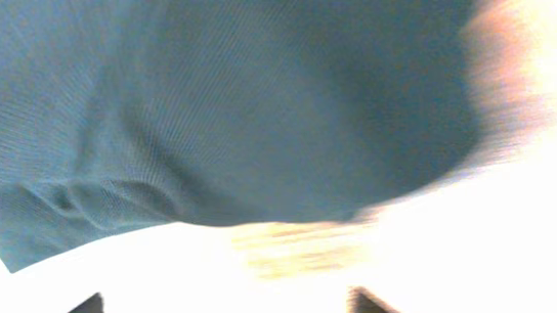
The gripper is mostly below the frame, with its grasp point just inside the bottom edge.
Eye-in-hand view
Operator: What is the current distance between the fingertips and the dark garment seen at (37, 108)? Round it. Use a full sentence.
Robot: The gap from the gripper tips to the dark garment seen at (37, 108) is around 4 in.
